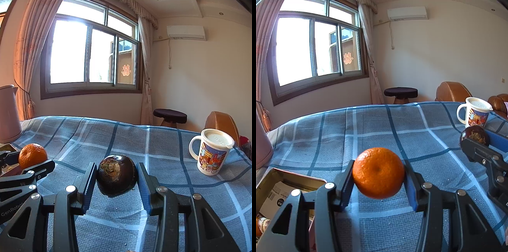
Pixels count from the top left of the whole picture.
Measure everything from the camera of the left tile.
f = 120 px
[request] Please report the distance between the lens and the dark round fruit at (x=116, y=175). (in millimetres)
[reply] 101 mm
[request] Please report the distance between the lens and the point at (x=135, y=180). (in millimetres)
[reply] 102 mm
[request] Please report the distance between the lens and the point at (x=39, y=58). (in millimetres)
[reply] 816 mm
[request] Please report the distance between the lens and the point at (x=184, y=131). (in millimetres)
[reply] 366 mm
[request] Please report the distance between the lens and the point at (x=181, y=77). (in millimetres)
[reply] 2039 mm
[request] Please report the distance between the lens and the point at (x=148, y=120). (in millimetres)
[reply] 2393 mm
